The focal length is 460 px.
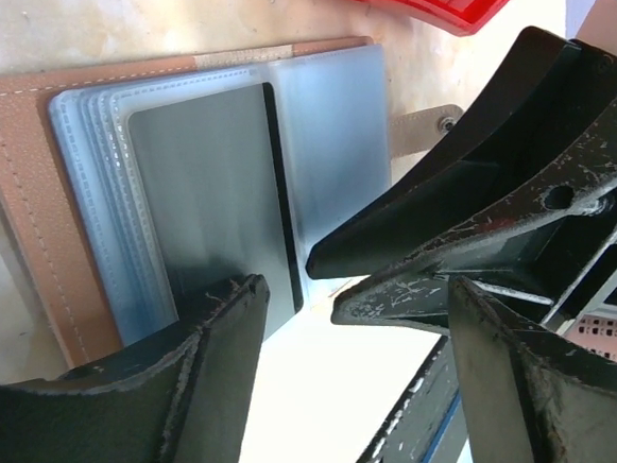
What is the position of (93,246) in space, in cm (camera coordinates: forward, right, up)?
(11.8, -5.2, -0.4)

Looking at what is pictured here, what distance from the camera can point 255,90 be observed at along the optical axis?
0.146 m

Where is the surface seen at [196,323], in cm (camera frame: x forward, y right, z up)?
(10.4, -2.4, -2.0)

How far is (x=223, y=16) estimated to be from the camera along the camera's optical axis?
0.480ft

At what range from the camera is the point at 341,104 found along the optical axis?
183 millimetres

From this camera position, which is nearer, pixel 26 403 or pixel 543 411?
pixel 26 403

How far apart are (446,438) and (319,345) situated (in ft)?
0.651

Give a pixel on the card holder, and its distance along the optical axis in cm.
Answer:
(13,186), 10.7 cm

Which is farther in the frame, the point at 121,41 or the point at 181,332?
the point at 121,41

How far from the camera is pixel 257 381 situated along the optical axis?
178 millimetres

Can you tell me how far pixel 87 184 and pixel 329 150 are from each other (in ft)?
0.312

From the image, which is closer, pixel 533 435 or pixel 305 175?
pixel 533 435

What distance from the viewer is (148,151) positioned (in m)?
0.119

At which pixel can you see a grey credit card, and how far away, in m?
[209,196], 0.137 m

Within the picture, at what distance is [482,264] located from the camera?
0.154 m

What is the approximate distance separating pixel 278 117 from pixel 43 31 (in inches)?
2.71

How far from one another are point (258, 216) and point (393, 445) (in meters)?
0.199

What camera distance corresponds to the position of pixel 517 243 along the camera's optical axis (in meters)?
0.152

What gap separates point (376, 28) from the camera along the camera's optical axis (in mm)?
216
